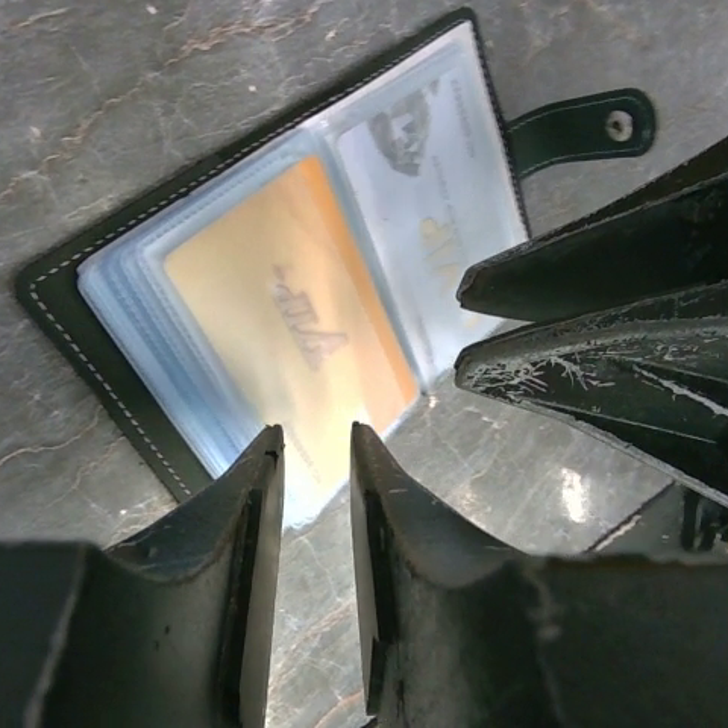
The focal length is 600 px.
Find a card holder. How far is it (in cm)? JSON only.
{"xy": [255, 294], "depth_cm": 15.5}
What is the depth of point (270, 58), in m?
0.15
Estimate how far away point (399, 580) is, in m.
0.08
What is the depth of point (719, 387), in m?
0.13
